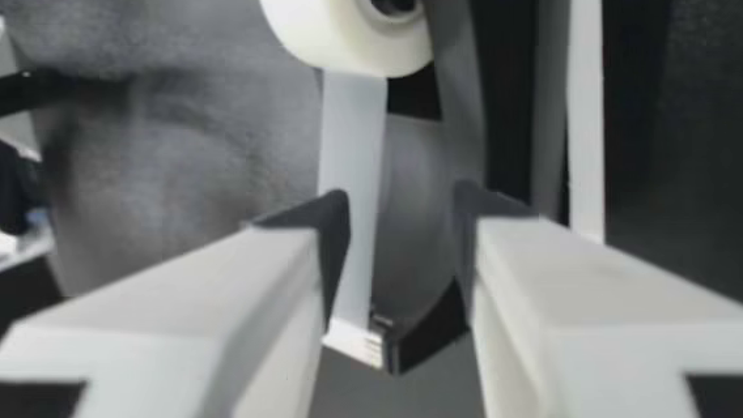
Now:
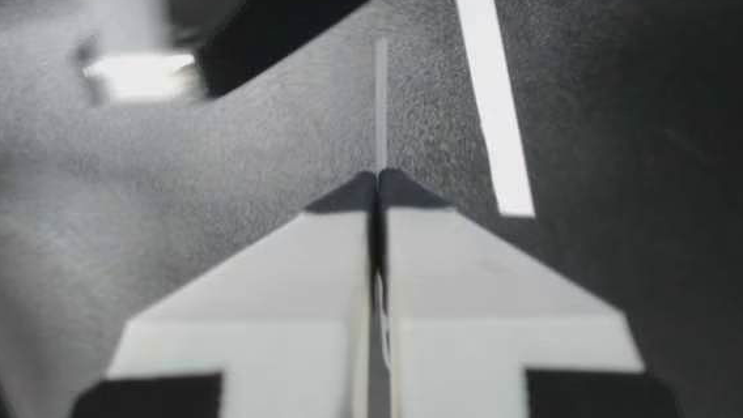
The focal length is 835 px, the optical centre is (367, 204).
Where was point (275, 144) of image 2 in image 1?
hidden
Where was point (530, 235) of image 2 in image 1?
out of view
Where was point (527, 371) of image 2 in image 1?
on the gripper
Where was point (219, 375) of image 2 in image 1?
on the gripper
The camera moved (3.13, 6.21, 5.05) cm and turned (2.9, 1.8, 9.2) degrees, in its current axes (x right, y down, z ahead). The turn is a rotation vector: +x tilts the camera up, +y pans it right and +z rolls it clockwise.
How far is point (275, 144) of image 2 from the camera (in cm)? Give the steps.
Same point in image 1: hidden, so can't triangulate
Depth by eye ~ 22.3 cm
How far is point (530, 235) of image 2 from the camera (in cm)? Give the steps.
Same point in image 1: out of view, so can't triangulate
Depth by eye ~ 18.7 cm
